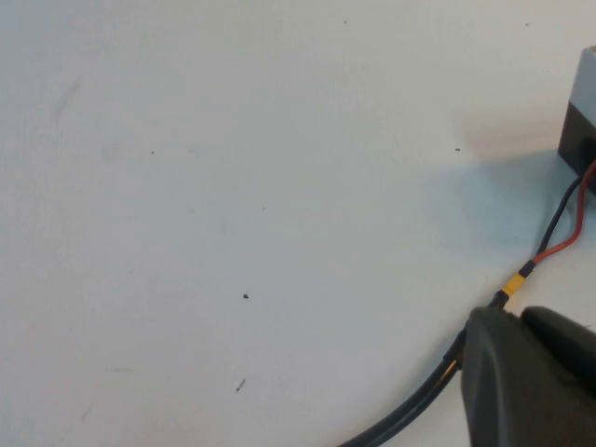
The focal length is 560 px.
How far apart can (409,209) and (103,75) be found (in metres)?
0.31

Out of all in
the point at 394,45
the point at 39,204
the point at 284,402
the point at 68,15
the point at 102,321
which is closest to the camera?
the point at 284,402

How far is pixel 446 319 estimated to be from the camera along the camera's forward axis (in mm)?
269

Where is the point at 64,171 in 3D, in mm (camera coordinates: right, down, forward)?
(-161, -42, 402)

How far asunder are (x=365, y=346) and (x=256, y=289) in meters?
0.07

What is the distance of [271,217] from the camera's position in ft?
1.11

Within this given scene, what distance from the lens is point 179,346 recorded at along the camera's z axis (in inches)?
10.98

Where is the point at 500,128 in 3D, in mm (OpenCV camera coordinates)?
(137, -68, 374)

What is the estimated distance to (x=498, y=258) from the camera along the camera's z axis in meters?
0.29

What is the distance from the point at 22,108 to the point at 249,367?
13.20 inches

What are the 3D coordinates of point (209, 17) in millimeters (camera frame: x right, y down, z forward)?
(-82, -211, 560)

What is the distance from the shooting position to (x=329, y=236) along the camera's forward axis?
32.1 cm

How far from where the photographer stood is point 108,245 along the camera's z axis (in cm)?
34.0

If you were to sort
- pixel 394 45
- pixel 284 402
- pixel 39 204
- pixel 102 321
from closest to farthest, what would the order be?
pixel 284 402
pixel 102 321
pixel 39 204
pixel 394 45

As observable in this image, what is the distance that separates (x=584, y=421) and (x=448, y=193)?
26.9cm

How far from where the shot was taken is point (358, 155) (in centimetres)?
37.2

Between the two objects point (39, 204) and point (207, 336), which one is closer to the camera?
point (207, 336)

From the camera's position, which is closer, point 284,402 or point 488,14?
point 284,402

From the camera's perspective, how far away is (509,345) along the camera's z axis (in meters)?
0.10

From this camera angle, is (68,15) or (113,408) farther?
(68,15)

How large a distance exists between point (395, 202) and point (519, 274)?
8.4 cm

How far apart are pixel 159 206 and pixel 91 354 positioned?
11.1 cm

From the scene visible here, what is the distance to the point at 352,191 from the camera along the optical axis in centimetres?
34.7
